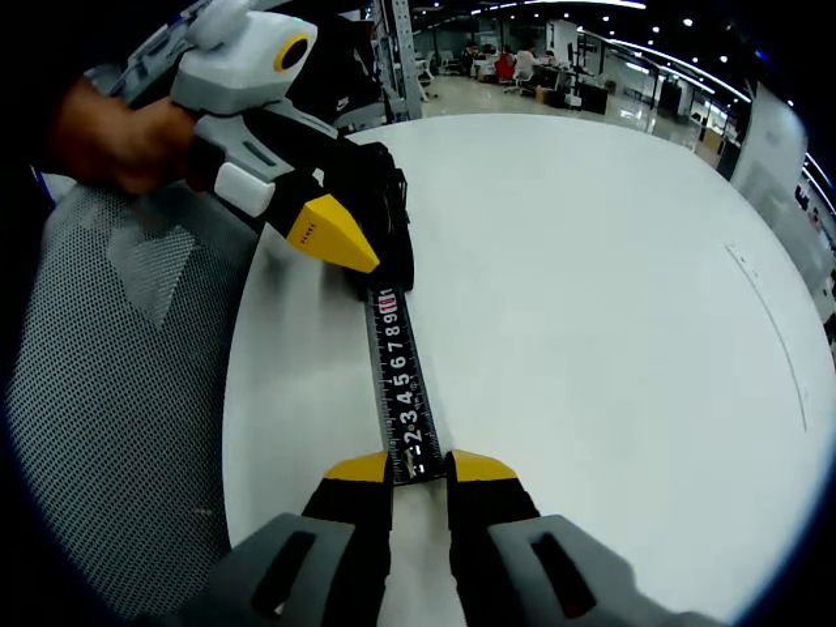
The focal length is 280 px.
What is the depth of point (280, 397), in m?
0.151
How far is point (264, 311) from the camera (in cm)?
19.2
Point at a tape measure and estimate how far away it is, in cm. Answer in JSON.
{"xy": [408, 425], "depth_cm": 12.2}
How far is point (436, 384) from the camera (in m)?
0.148
